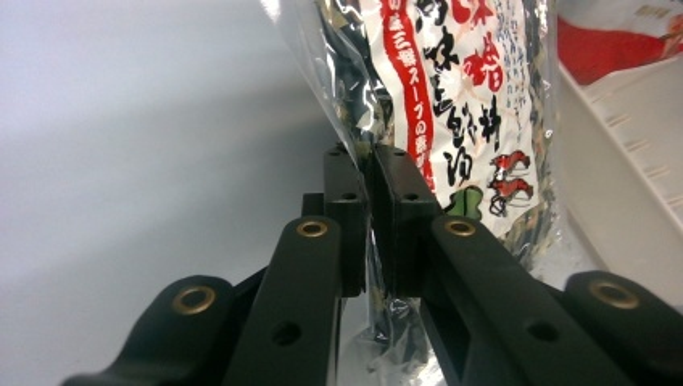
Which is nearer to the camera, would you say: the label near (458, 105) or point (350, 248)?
Of point (350, 248) and the label near (458, 105), the one nearer the lens is point (350, 248).
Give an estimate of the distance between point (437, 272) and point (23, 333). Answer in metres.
Between point (437, 272) and point (23, 333), the distance is 0.11 m.
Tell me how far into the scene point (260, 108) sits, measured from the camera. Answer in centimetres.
From the viewpoint of this photo, point (260, 108) is 16 cm away.
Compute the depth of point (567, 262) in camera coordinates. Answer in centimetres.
Point (567, 262) sits 21 cm from the camera.
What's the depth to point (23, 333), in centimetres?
Measured from the camera, point (23, 333) is 10 cm away.
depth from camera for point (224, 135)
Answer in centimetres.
In camera coordinates, point (224, 135) has a depth of 15 cm.
